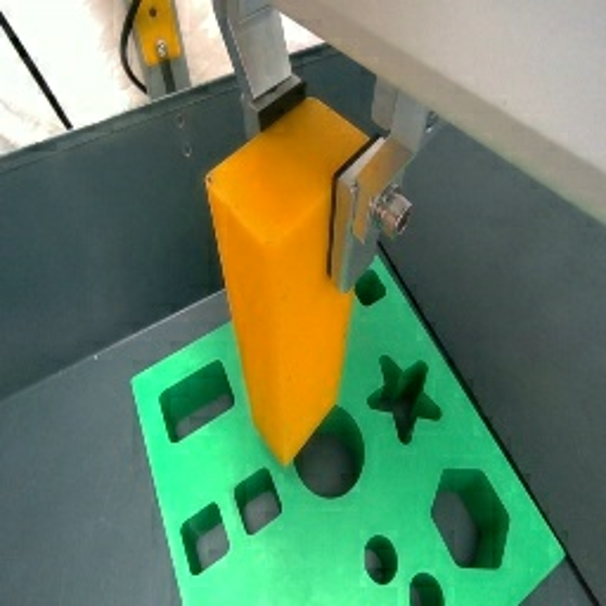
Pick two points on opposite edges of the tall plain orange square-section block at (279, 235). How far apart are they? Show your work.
Physical size ≈ 15.4 cm
Opposite edges: (262, 434), (290, 111)
Size in the image = sqrt((290 - 262)^2 + (434 - 111)^2) = 324 px
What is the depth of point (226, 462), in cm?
26.6
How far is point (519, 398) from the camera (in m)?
0.31
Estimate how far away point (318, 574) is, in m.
0.24
